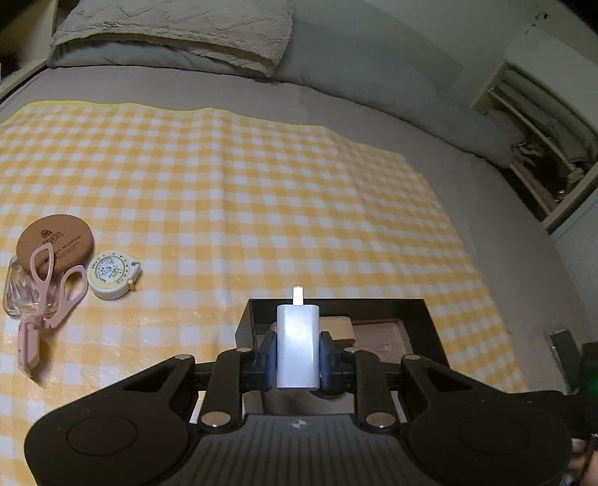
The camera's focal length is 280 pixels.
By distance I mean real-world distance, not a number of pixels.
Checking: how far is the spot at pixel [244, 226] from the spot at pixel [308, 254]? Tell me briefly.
Looks like 3.5 in.
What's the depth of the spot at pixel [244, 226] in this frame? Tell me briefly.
Roughly 13.7 in.
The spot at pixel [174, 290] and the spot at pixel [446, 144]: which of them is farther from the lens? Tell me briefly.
The spot at pixel [446, 144], I'd say.
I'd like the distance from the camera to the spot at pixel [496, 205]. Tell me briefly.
Looks like 31.8 in.
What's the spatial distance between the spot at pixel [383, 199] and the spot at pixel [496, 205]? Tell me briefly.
25.1 in or so.
